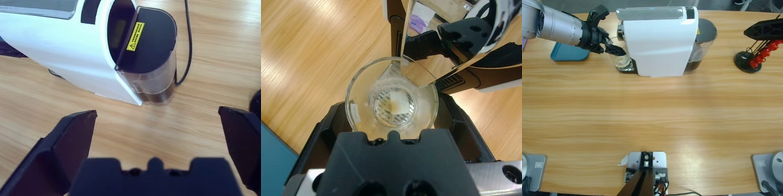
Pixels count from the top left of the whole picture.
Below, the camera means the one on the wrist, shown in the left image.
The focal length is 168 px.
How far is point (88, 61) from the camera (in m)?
0.234
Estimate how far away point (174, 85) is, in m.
0.350
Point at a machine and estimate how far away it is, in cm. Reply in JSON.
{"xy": [54, 26], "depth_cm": 20.5}
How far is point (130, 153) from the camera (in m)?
0.371
